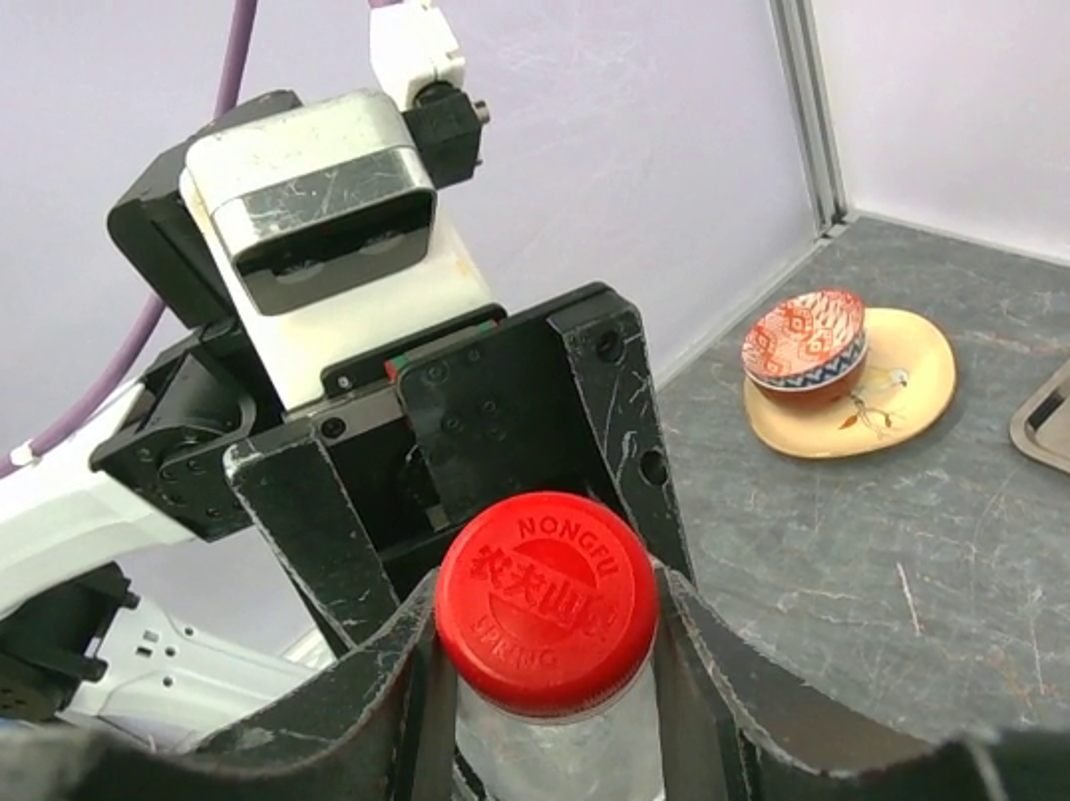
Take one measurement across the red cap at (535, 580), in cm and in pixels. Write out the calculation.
True size ≈ 3.1 cm
Edges: (497, 504), (597, 703)
Size in pixels = √((597 - 497)² + (703 - 504)²) = 223 px
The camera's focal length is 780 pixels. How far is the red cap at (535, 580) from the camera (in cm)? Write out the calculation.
Distance = focal length × true size / size in pixels = 780 × 3.1 / 223 = 10.8 cm
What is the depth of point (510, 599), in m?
0.108
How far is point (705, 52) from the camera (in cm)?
80.8
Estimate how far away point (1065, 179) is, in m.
0.735
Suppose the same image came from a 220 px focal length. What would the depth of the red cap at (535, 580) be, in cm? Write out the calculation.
Distance = focal length × true size / size in pixels = 220 × 3.1 / 223 = 3.1 cm
